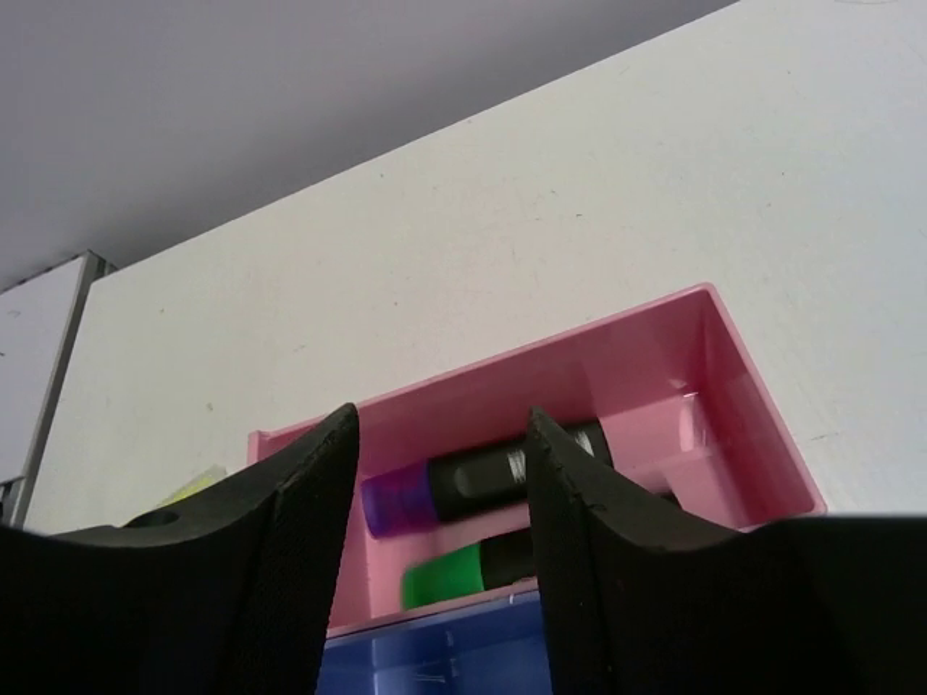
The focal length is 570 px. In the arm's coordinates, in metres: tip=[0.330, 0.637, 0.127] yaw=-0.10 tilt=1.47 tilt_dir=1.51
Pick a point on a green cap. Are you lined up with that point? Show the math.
Green cap: at (452, 575)
Spot straight below the gripper: (533, 522)
Gap right in the image ≈ -0.025 m
Gap up in the image ≈ -0.024 m
Image right, in the arm's axes = (cos(yaw), sin(yaw)) = (cos(-0.10), sin(-0.10)) = (0.995, -0.100)
Image up, in the arm's axes = (-sin(yaw), cos(yaw)) = (0.100, 0.995)
Move = gap right * image right + gap up * image up = -0.025 * (0.995, -0.100) + (-0.024) * (0.100, 0.995) = (-0.027, -0.021) m
New position = tip + move = (0.330, 0.637) + (-0.027, -0.021) = (0.303, 0.616) m
Distance to move = sqrt((-0.027)^2 + (-0.021)^2) = 0.034 m
Lined up (within 0.02 m)? 0.034 >= 0.02, so no
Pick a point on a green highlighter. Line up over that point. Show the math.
Green highlighter: at (500, 561)
Spot straight below the gripper: (533, 522)
Gap right in the image ≈ -0.006 m
Gap up in the image ≈ -0.020 m
Image right, in the arm's axes = (cos(yaw), sin(yaw)) = (cos(-0.10), sin(-0.10)) = (0.995, -0.100)
Image up, in the arm's axes = (-sin(yaw), cos(yaw)) = (0.100, 0.995)
Move = gap right * image right + gap up * image up = -0.006 * (0.995, -0.100) + (-0.020) * (0.100, 0.995) = (-0.008, -0.019) m
New position = tip + move = (0.330, 0.637) + (-0.008, -0.019) = (0.322, 0.618) m
Distance to move = sqrt((-0.008)^2 + (-0.019)^2) = 0.021 m
Already lined up (within 0.02 m)? 0.021 >= 0.02, so no
